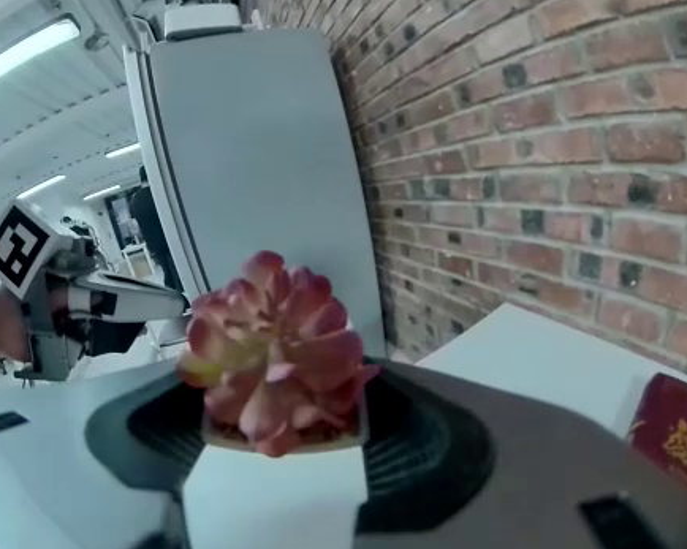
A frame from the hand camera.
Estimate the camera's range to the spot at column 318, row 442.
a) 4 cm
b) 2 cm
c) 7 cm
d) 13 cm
c
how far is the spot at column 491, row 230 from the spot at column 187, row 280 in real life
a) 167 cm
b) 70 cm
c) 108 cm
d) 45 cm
b
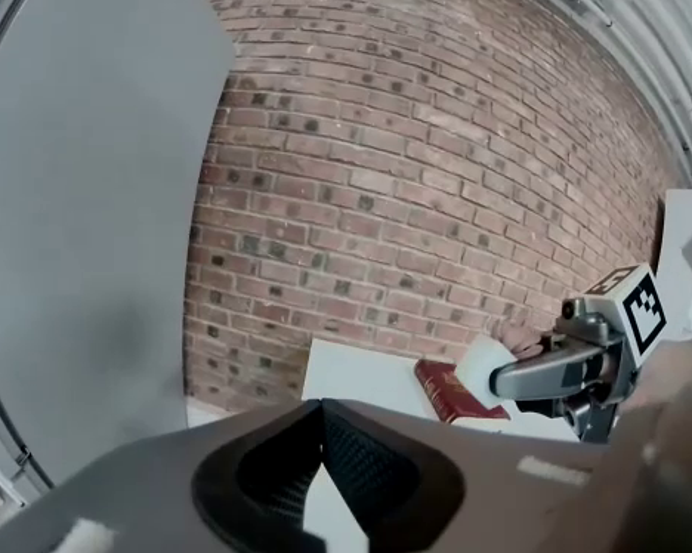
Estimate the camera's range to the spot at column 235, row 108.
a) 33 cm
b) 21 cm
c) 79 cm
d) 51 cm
d
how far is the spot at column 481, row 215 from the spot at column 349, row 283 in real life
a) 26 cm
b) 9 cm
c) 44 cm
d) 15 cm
c
